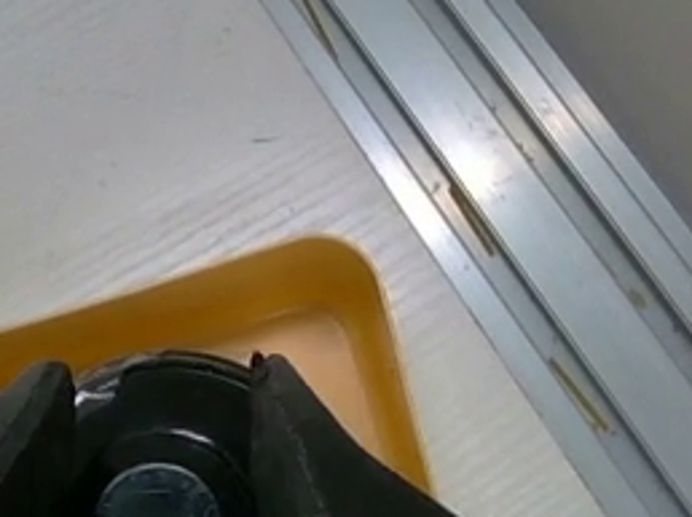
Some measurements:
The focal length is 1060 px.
* **camera-nearest of pixel [615, 1] and pixel [309, 253]:** pixel [309, 253]
* **Euclidean pixel [438, 279]–pixel [615, 1] (m):** 0.095
* **pixel [438, 279] distance from lens (m):** 0.294
* **sensor-to-pixel [400, 381] distance (m):** 0.234
* **depth to pixel [124, 245] (m):** 0.291
* **pixel [124, 245]–pixel [223, 9] distance (m):** 0.076
* **pixel [223, 9] depth from viewpoint (m):** 0.309
* **direct distance pixel [309, 253]–pixel [671, 250] (m):** 0.129
